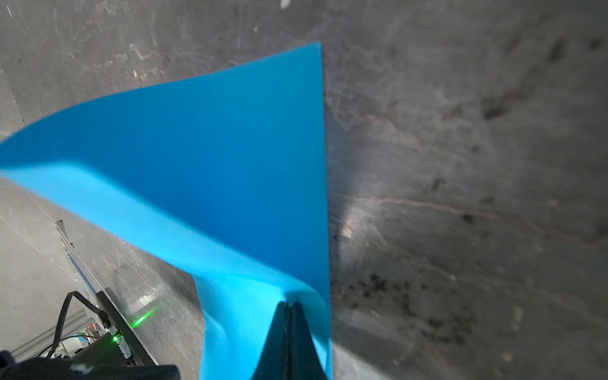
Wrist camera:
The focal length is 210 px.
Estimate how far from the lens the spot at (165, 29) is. 0.088 m
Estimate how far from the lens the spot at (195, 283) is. 0.144 m
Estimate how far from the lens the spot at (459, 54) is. 0.043 m
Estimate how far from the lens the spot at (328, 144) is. 0.064 m
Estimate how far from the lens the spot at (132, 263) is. 0.223 m
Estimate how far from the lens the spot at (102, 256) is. 0.299 m
